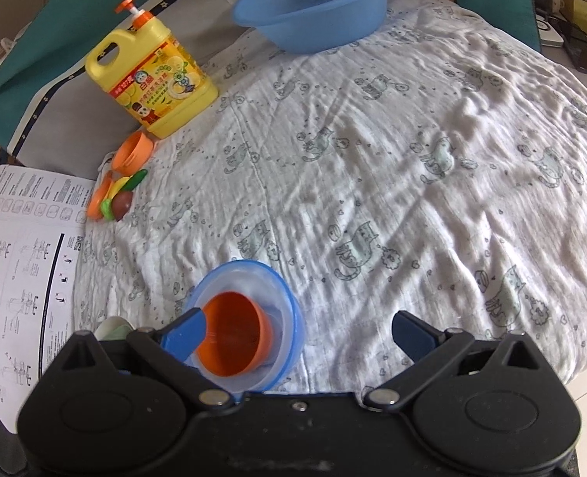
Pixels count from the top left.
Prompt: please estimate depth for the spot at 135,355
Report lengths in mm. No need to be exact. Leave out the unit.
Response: 75

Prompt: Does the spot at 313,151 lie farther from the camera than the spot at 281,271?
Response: Yes

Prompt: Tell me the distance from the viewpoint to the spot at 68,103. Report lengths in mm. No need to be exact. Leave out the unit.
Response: 477

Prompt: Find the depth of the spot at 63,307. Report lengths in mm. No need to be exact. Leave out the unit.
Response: 444

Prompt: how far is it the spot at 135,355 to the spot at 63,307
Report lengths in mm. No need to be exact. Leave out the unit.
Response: 575

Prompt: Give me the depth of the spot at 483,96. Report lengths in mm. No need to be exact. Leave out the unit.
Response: 219

